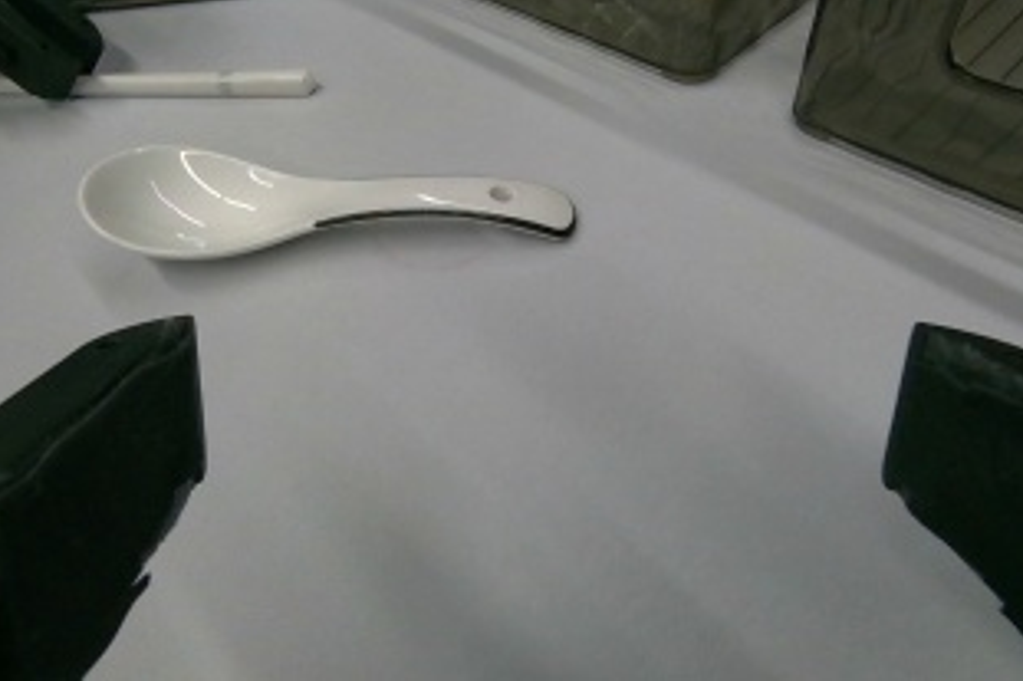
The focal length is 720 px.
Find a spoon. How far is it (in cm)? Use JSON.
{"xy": [182, 202], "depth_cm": 20.5}
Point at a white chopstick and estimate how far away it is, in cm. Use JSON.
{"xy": [274, 80], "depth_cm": 25.3}
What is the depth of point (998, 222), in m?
0.169
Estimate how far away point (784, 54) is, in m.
0.227
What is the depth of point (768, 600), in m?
0.124
